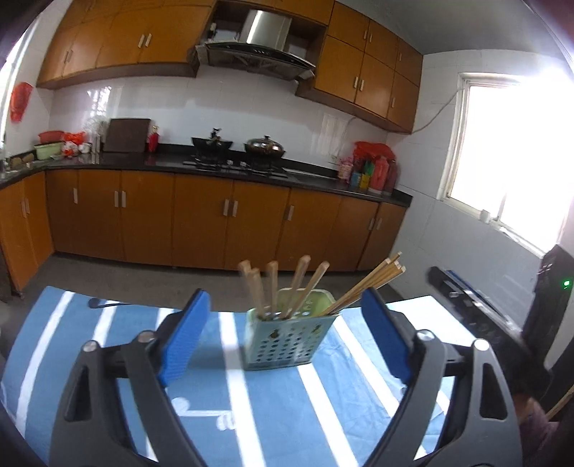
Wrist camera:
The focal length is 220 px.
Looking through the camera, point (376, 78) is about 143.8 cm away.
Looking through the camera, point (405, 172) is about 188.0 cm away.
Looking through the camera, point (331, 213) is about 162.6 cm away.
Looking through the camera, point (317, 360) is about 38.2 cm away.
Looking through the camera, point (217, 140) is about 128.6 cm away.
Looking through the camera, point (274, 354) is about 32.7 cm away.
